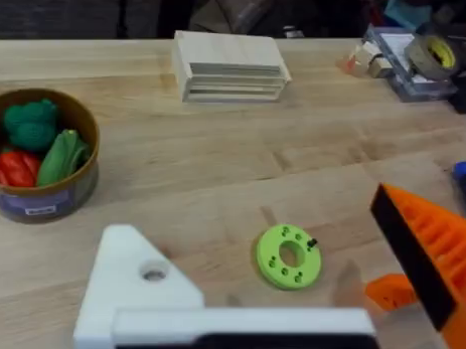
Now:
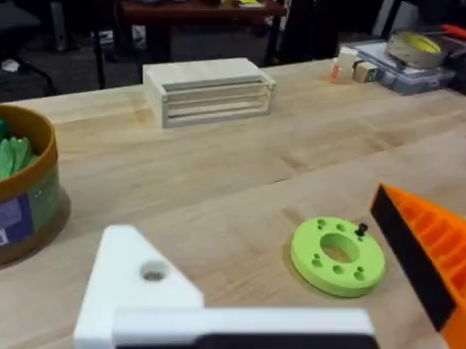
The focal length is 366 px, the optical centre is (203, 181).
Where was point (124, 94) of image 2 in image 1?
[152, 49]
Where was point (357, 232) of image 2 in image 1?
[309, 243]
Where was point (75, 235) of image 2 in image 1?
[102, 203]
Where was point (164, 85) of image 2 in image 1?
[191, 64]
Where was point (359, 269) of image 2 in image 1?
[300, 273]
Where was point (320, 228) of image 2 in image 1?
[283, 235]
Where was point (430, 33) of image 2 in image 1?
[455, 37]
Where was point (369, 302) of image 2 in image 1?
[299, 295]
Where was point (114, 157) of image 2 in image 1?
[136, 127]
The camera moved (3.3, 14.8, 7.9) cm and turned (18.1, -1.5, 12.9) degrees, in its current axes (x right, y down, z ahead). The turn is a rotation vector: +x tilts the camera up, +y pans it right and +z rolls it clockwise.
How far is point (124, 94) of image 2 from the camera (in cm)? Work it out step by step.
In image 1: (152, 49)
Lens distortion: small
Without the rotation = (152, 49) rotated by (-18.1, 1.5, -12.9) degrees = (150, 182)
Shift in y = 182 − 94 = 88 px
Pixels from centre = 182 − 181 = 1 px
Depth = (focal length × move down − pixels from centre × move ahead) / shift = (366 × 14.8 − 1 × 7.9) / 88 = (5416.8 − 7.9) / 88 = 5408.9 / 88 = 61.5 cm
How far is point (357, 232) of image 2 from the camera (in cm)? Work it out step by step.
In image 1: (309, 243)
Lens distortion: small
Without the rotation = (309, 243) rotated by (-18.1, 1.5, -12.9) degrees = (357, 342)
Shift in y = 342 − 232 = 110 px
Pixels from centre = 342 − 181 = 161 px
Depth = (focal length × move down − pixels from centre × move ahead) / shift = (366 × 14.8 − 161 × 7.9) / 110 = (5416.8 − 1271.9) / 110 = 4144.9 / 110 = 37.7 cm
